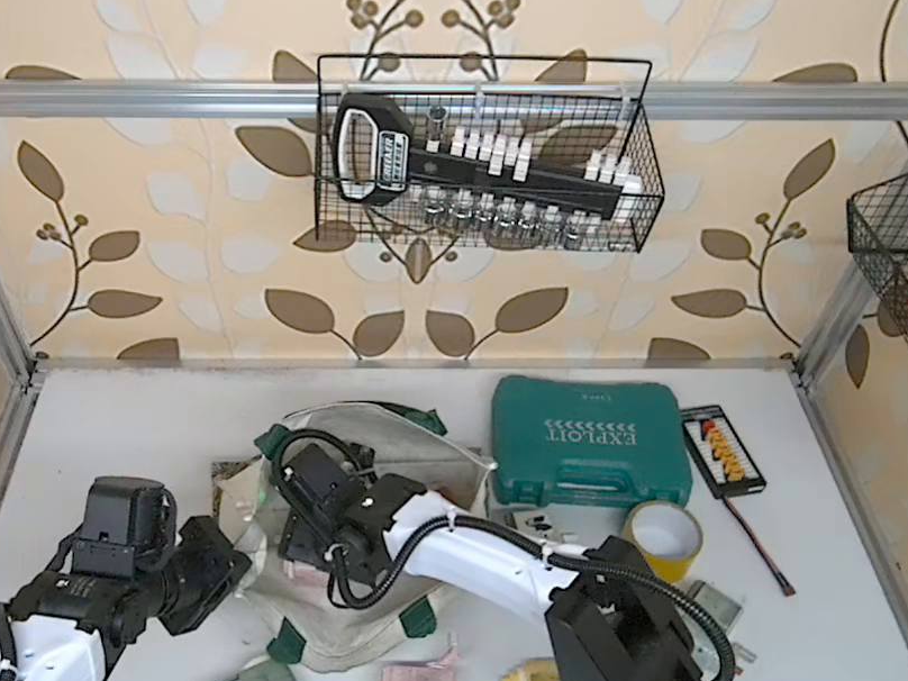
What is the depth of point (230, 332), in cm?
121.7
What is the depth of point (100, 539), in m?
0.644
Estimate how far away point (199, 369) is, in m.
1.218
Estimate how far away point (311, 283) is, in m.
1.147
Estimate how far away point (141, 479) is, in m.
0.680
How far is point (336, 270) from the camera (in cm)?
112.6
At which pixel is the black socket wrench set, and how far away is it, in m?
(447, 178), 0.869 m
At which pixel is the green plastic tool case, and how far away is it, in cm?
(565, 443), 106.7 cm
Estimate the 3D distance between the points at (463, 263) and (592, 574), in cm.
60.1
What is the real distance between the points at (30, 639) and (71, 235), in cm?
69.3
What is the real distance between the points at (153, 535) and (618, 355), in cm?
82.7
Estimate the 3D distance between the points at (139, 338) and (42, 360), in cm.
16.3
